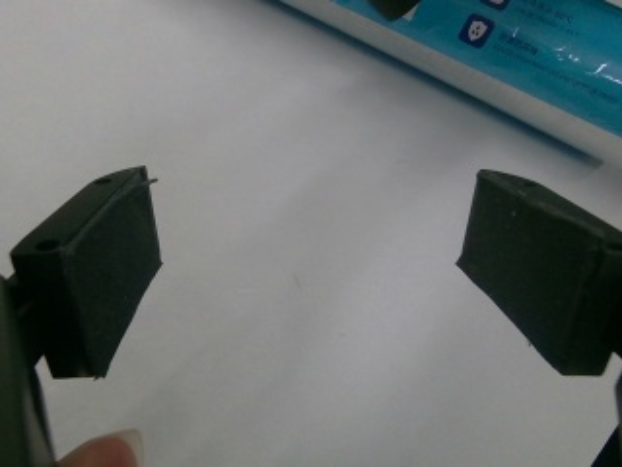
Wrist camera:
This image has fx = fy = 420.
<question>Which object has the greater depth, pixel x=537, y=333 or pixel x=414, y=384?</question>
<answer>pixel x=414, y=384</answer>
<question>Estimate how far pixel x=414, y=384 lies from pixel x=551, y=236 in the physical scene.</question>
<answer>10.1 cm</answer>
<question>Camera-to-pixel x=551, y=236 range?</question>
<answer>8.3 cm</answer>
